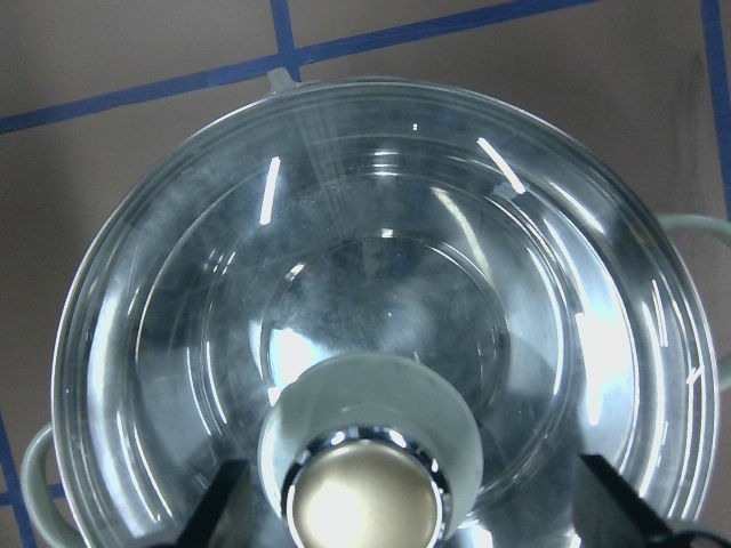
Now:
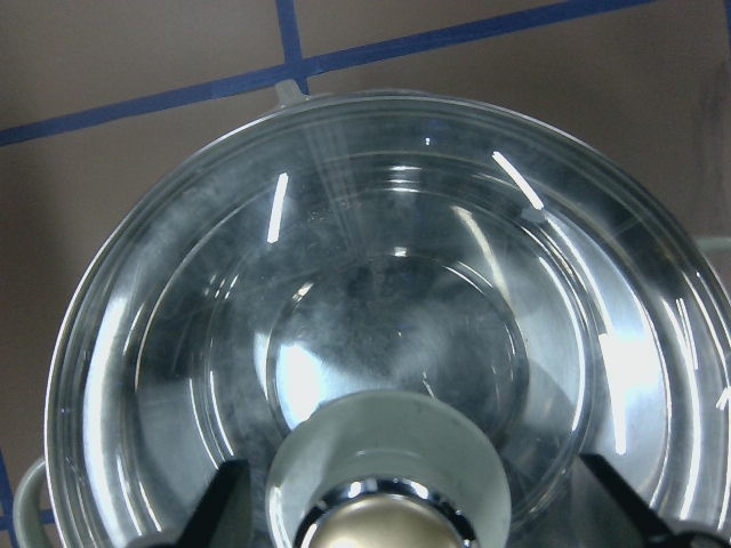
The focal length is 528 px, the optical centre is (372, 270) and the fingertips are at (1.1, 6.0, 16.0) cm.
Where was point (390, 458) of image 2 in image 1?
[372, 412]
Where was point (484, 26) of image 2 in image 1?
[469, 18]
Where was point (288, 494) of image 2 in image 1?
[278, 449]
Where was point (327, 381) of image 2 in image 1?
[318, 357]
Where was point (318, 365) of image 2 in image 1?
[311, 343]
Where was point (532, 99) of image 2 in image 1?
[516, 88]
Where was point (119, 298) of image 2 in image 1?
[120, 272]
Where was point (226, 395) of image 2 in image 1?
[221, 358]
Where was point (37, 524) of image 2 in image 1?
[46, 497]
